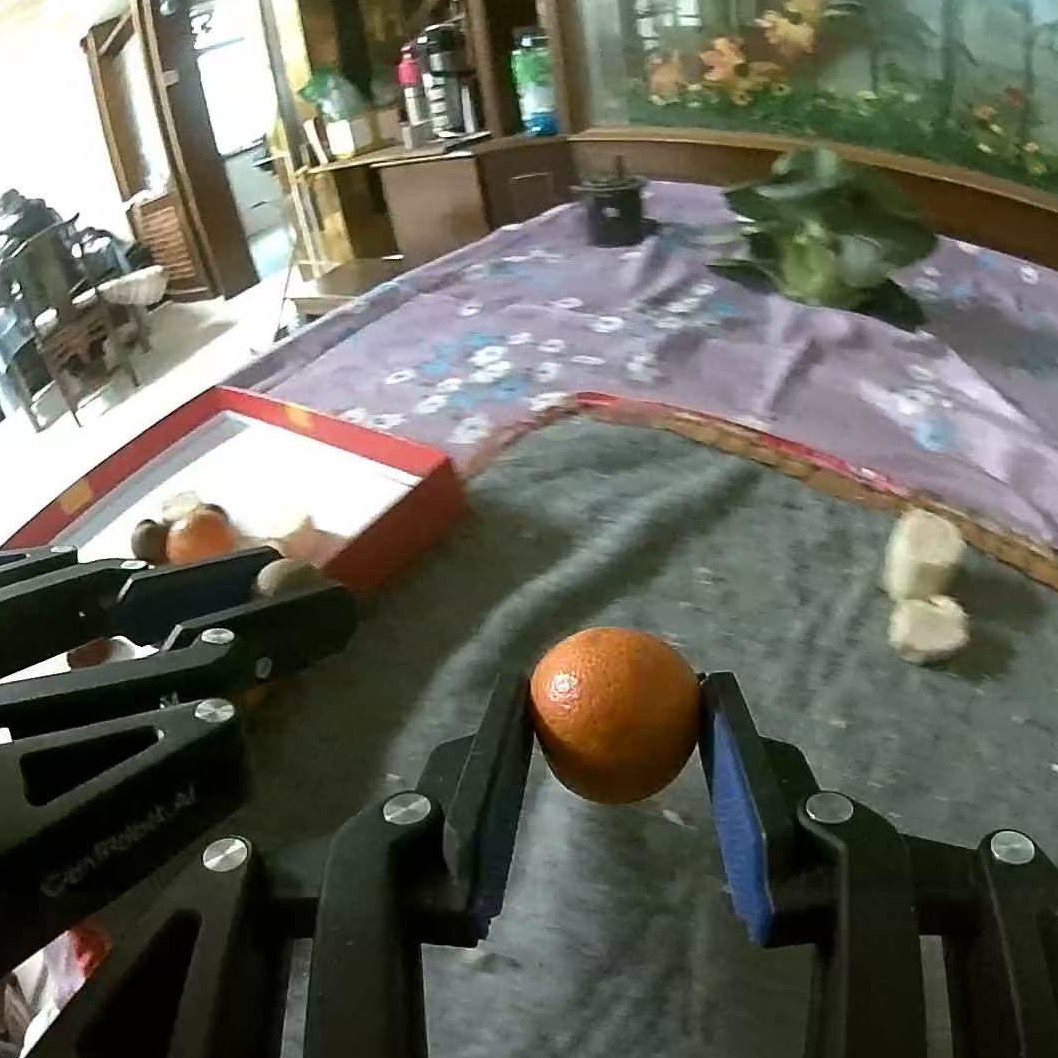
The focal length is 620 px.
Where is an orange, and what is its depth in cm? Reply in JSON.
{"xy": [612, 693], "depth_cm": 10.5}
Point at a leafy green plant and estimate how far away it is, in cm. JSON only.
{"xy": [829, 228], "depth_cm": 36.9}
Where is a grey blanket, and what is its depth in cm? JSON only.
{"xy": [618, 991], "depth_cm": 13.5}
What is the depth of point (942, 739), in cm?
18.0
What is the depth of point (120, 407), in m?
2.247
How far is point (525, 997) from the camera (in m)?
0.135
